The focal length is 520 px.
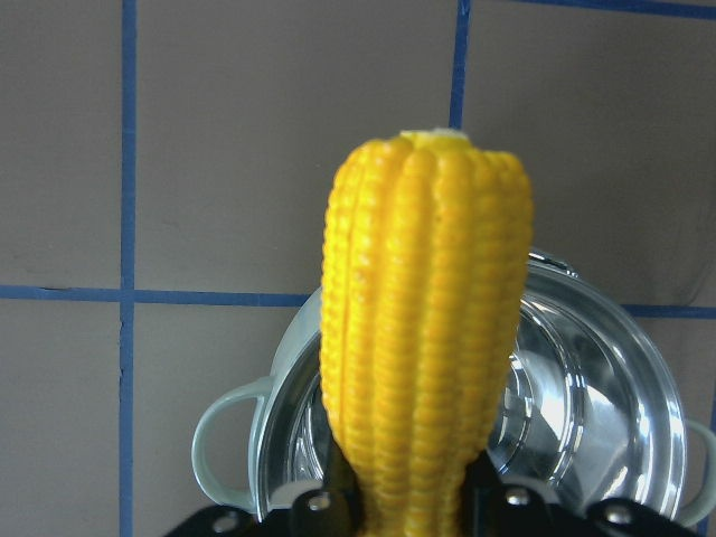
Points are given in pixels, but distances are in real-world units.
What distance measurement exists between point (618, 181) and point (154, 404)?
0.403 meters

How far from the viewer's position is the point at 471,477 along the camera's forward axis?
12.7 centimetres

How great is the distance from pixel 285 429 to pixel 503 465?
0.191 meters

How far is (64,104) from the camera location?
373 mm

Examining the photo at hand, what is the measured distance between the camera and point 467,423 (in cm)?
12.1

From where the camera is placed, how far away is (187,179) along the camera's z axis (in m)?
0.385

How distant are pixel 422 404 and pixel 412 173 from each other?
5.1 cm

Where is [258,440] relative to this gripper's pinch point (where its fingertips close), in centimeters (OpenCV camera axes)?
(-6.7, 3.3, 11.2)

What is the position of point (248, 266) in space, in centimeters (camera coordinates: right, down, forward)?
(-8.7, -0.1, 39.5)

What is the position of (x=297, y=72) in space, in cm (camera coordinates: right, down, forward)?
(-4.9, -14.5, 38.3)

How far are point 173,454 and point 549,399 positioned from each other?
0.947 feet

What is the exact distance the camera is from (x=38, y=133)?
0.374 meters

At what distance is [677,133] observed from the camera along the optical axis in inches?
16.09

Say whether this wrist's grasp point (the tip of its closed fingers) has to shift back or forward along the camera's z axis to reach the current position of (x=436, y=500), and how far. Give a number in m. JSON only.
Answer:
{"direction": "back", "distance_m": 0.035}

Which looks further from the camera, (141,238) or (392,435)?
(141,238)

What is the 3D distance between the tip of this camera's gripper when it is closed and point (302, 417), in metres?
0.127

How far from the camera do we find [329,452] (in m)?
0.139

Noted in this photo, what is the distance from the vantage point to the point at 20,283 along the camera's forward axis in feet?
1.260

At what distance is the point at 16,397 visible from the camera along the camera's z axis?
39.2cm

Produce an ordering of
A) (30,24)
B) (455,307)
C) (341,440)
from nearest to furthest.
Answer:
(455,307) → (341,440) → (30,24)

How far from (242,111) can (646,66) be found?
313 millimetres

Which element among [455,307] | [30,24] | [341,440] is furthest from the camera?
[30,24]

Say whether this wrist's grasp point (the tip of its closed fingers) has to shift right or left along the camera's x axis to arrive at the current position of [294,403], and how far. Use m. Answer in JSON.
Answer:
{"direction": "left", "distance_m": 0.048}

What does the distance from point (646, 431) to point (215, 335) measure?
0.979 feet

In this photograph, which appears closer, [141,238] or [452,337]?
[452,337]

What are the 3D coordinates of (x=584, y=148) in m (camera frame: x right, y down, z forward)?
(0.173, -0.093, 0.405)
